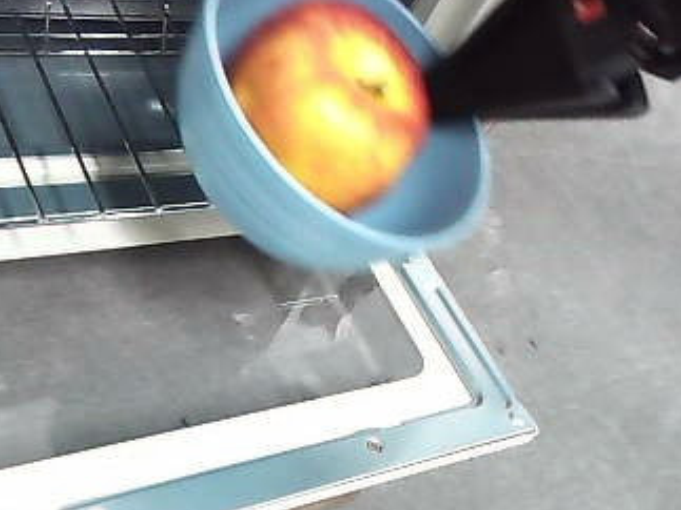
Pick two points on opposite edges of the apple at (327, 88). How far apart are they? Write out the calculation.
Real size: about 7.5 cm
Edges: (263, 24), (406, 167)
Apparent size = sqrt((406 - 263)^2 + (167 - 24)^2) = 202 px
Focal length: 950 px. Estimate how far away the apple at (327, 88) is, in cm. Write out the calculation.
Distance = focal length * real size / apparent size = 950 * 7.5 / 202 = 35.3 cm
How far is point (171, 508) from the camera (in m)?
0.34
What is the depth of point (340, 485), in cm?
36.5
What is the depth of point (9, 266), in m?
0.42
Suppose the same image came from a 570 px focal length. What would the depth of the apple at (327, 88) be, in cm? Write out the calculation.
Distance = focal length * real size / apparent size = 570 * 7.5 / 202 = 21.2 cm
